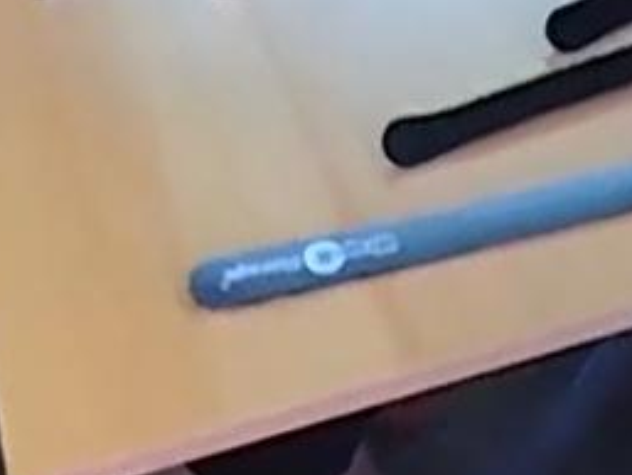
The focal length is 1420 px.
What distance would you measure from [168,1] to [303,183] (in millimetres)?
126

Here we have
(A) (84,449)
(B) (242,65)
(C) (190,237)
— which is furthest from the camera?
(B) (242,65)

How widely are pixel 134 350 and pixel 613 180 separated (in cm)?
17.3

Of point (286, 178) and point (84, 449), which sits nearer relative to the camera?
point (84, 449)

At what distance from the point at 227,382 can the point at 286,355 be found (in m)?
0.020

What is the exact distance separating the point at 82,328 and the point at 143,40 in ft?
0.488

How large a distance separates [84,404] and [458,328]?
116 millimetres

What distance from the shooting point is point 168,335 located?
43.8cm

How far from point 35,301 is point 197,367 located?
0.188 feet

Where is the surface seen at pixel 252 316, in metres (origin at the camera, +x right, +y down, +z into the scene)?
(-0.020, 0.025, 0.445)

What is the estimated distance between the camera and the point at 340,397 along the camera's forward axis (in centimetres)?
42.6

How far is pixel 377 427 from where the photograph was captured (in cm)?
75.3

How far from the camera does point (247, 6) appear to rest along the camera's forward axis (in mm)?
563

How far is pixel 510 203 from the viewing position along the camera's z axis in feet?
1.568

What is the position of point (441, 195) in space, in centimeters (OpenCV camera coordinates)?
(4.2, -1.4, 47.8)

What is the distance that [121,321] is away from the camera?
44.0 centimetres

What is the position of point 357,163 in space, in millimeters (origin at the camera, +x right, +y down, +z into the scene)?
(14, -25, 486)

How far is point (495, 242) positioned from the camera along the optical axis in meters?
0.465

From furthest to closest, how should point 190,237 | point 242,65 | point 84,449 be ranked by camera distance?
1. point 242,65
2. point 190,237
3. point 84,449

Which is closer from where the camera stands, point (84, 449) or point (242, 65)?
point (84, 449)

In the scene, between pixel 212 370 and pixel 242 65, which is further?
pixel 242 65

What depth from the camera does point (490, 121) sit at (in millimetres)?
503

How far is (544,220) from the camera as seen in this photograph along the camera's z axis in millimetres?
473
